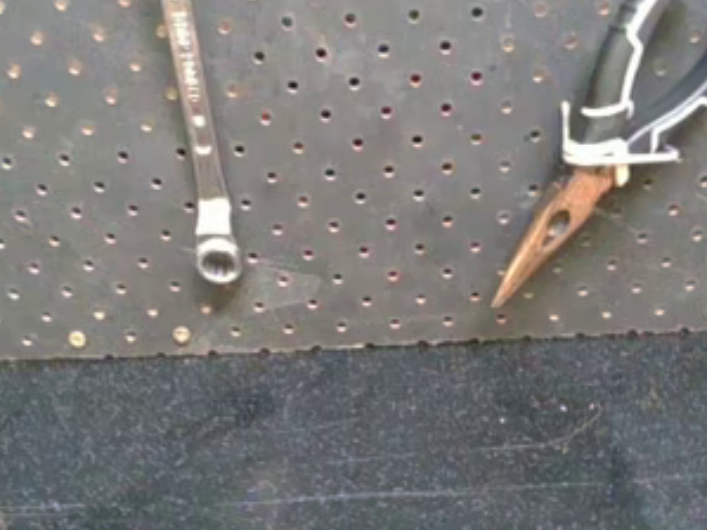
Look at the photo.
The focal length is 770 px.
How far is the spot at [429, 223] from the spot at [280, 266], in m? ~0.07 m
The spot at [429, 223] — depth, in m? ~0.35 m
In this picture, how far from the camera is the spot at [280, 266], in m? ~0.36 m
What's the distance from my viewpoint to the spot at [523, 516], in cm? ~28 cm
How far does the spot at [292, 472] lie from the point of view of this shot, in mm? ~313 mm
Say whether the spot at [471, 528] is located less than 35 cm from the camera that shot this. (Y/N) Y
